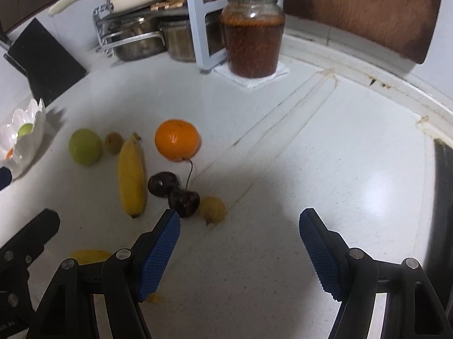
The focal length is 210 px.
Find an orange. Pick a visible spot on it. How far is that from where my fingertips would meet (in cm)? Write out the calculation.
Where the fingertips would meet: pixel (241, 213), depth ≈ 12.9 cm
Orange: pixel (176, 137), depth ≈ 20.3 cm
Ahead = object depth − fingertip depth = 20.3 − 12.9 = 7.4 cm
Right of the fingertips ≈ -6.4 cm
Down from the fingertips ≈ -5.5 cm
Straight-line distance = √(ahead² + right² + down²) = √(7.4² + (-6.4)² + (-5.5)²) = 11.2 cm
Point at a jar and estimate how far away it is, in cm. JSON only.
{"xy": [252, 19], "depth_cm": 25.1}
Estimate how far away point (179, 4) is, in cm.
27.7
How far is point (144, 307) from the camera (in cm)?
12.6
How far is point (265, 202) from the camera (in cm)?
19.1
